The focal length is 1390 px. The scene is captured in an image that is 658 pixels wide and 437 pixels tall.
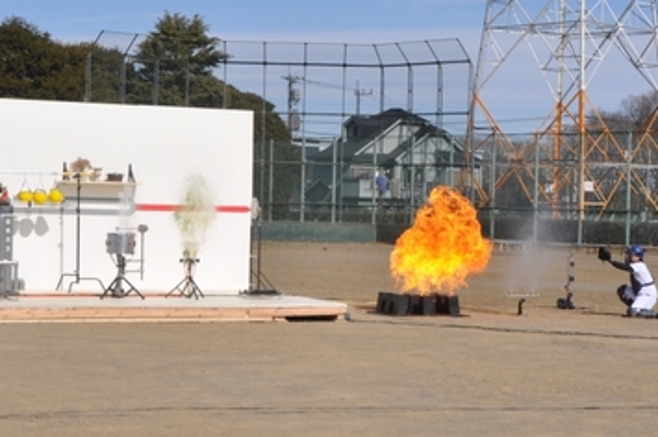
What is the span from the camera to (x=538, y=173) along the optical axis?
46.6 meters

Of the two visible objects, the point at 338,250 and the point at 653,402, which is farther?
the point at 338,250

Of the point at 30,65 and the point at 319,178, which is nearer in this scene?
the point at 319,178

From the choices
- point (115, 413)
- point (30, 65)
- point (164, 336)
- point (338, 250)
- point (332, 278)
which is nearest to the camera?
point (115, 413)

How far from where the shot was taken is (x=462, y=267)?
2231 centimetres

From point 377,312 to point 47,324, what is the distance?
552cm

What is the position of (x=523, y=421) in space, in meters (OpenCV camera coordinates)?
(1.59, 1.66, 11.33)

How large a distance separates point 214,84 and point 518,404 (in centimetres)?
3181

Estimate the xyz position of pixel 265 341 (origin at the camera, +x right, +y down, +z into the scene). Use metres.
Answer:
(-0.79, 1.54, 17.50)

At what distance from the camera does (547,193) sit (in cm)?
4670

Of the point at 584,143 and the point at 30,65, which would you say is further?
the point at 30,65

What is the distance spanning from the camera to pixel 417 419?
1138 cm

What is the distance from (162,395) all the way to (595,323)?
10.1 meters

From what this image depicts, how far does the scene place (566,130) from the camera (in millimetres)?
46716

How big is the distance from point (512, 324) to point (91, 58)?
23.9m

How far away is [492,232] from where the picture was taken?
1796 inches

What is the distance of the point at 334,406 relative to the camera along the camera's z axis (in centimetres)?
1199

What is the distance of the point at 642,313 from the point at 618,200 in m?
23.7

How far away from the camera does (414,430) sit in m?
10.8

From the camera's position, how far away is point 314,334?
18.6m

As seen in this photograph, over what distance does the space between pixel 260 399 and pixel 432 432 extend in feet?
7.02

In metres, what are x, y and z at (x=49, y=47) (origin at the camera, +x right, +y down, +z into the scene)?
(-13.65, -8.37, 68.39)

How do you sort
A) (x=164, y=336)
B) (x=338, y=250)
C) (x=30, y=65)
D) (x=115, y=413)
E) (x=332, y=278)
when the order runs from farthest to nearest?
1. (x=30, y=65)
2. (x=338, y=250)
3. (x=332, y=278)
4. (x=164, y=336)
5. (x=115, y=413)
